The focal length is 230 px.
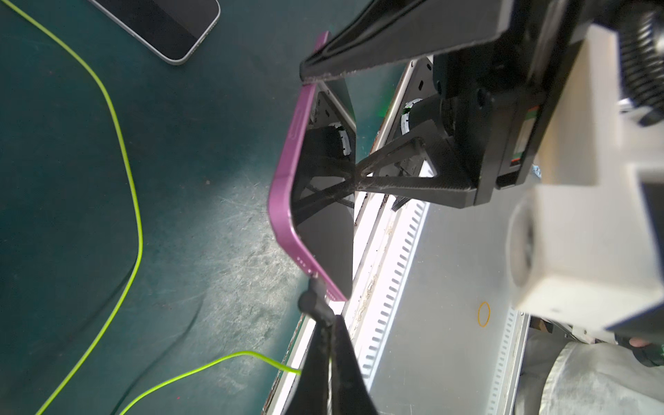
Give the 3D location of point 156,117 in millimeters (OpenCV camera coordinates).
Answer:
(-143, -65, 194)

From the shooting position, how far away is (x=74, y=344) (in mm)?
170

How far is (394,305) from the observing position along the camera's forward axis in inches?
12.91

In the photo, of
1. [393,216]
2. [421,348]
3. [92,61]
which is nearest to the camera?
[92,61]

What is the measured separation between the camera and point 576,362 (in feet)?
2.009

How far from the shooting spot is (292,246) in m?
0.080

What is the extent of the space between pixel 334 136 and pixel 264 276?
16.5 cm

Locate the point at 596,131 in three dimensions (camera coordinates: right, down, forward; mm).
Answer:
(81, -19, 70)

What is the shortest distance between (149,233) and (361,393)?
0.205 meters

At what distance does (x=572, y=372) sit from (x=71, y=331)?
0.984 meters

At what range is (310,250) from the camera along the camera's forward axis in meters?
0.089

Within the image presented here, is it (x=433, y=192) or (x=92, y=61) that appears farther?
(x=92, y=61)

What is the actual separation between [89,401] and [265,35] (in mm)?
327

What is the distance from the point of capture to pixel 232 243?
0.224 m

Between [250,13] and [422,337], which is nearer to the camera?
[250,13]

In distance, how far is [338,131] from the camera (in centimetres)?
14.3

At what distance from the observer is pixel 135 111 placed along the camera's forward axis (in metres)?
0.187
